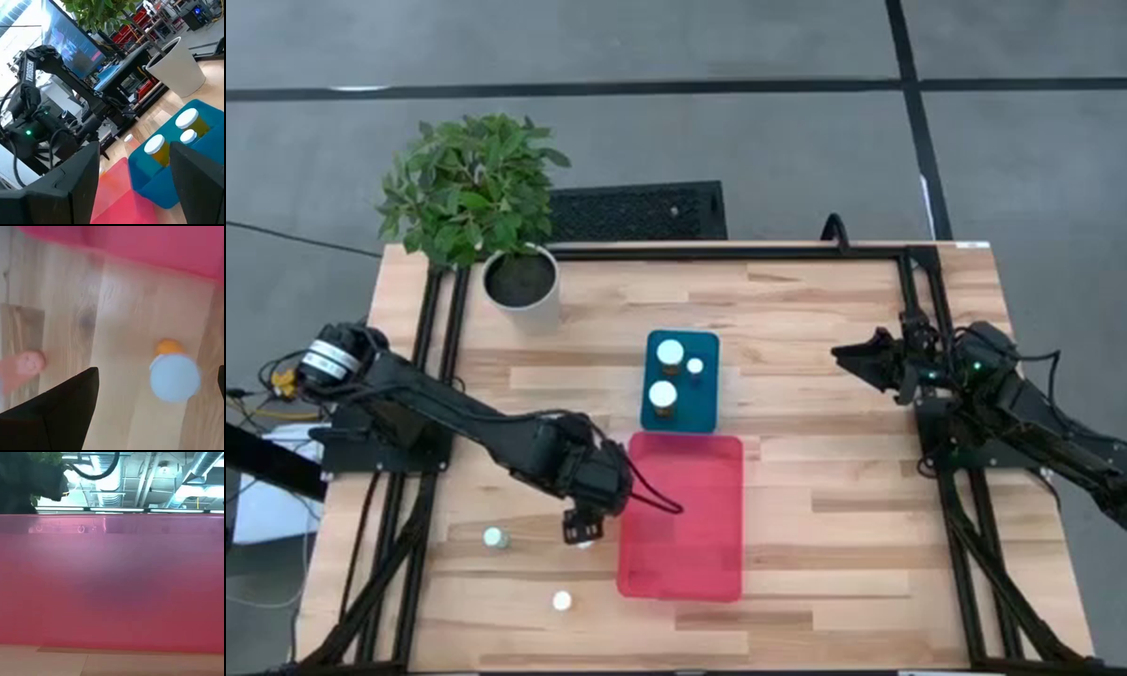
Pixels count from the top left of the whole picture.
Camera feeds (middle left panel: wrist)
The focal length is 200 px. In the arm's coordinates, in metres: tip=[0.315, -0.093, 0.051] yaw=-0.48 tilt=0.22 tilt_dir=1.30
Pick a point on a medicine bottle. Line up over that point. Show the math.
Medicine bottle: at (174, 378)
Spot straight below the gripper: (157, 375)
Offset right in the image ≈ 0.009 m
Offset up in the image ≈ 0.000 m
Image right, in the arm's axes = (cos(yaw), sin(yaw)) = (cos(-0.48), sin(-0.48)) = (0.887, -0.462)
Image up, in the arm's axes = (-sin(yaw), cos(yaw)) = (0.462, 0.887)
Move = offset right · image right + offset up · image up = 0.009 · (0.887, -0.462) + 0.000 · (0.462, 0.887) = (0.008, -0.004) m
Target = tip + move = (0.315, -0.093) + (0.008, -0.004) = (0.323, -0.097) m
Length of the move = √(0.008² + (-0.004)²) = 0.009 m
Lined up to begin with (within 0.02 m)? 0.009 < 0.02, so yes
